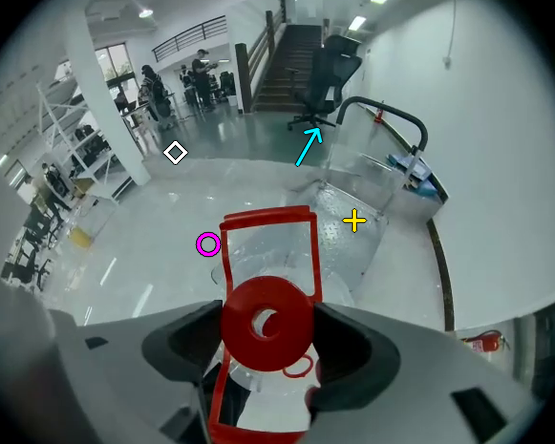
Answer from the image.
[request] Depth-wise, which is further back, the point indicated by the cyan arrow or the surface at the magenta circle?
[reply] the point indicated by the cyan arrow
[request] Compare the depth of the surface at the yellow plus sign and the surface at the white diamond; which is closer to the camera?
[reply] the surface at the yellow plus sign
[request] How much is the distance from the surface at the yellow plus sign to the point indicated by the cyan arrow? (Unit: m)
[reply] about 1.23 meters
